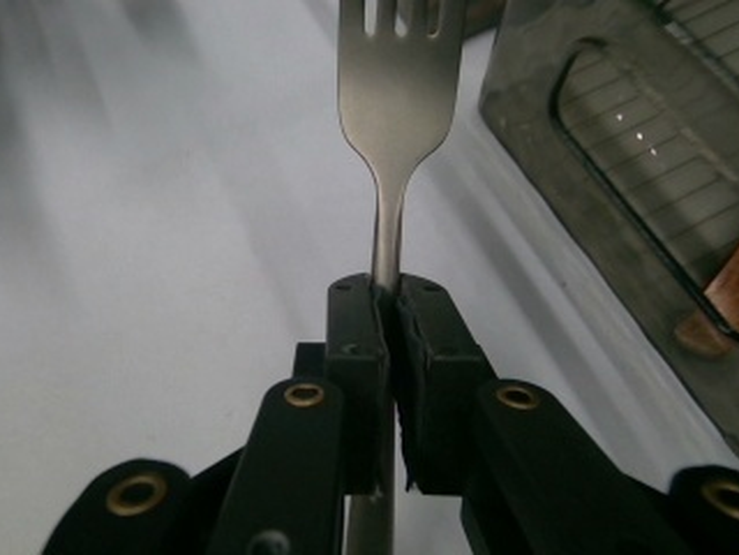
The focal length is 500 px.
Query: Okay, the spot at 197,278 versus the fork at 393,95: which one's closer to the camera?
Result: That would be the fork at 393,95.
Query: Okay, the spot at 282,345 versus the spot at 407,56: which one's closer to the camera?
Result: That would be the spot at 407,56.
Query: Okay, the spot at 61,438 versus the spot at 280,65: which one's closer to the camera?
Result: That would be the spot at 61,438.
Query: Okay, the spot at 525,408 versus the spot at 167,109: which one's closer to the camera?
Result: That would be the spot at 525,408.
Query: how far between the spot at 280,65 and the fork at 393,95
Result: Somewhere around 13.6 centimetres.
